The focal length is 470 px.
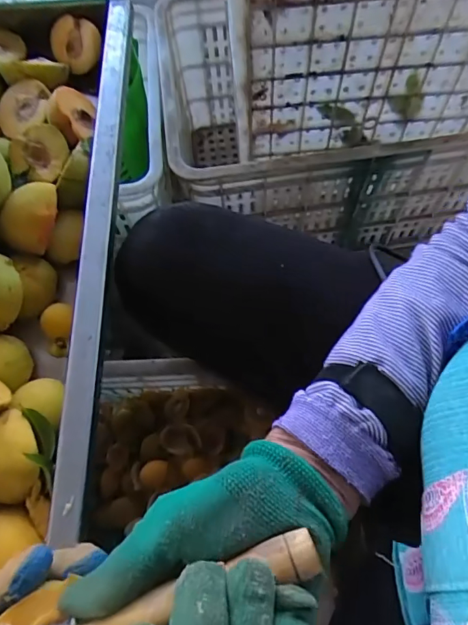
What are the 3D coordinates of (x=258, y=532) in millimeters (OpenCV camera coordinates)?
(11, 99, 213)

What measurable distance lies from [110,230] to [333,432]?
0.753ft

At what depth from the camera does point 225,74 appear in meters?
0.779

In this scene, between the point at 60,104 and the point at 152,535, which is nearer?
the point at 152,535

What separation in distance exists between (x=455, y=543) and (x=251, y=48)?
0.469m

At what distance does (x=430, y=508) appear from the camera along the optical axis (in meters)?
0.233

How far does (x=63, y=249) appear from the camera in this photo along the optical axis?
0.399m

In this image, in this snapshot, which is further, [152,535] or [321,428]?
[321,428]

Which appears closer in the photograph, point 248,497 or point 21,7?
point 248,497

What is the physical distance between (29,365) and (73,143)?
0.196 m

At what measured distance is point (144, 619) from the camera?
0.652 feet

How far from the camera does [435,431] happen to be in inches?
9.38

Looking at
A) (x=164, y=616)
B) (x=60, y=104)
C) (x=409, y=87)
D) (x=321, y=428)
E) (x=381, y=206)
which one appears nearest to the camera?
(x=164, y=616)

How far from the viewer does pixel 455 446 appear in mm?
222

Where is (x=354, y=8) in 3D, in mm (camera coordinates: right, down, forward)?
(114, -286, 449)

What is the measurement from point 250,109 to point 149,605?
520 millimetres

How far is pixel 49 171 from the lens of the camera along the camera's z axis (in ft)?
1.372

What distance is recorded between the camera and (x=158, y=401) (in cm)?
53.4

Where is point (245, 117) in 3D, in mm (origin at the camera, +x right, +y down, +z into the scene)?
(15, -238, 580)

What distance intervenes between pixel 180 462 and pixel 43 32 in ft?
1.482

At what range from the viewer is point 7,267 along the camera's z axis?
1.198 ft

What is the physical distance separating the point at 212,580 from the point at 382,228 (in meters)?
0.664

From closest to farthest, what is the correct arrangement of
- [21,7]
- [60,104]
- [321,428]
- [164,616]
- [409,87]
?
[164,616]
[321,428]
[60,104]
[21,7]
[409,87]
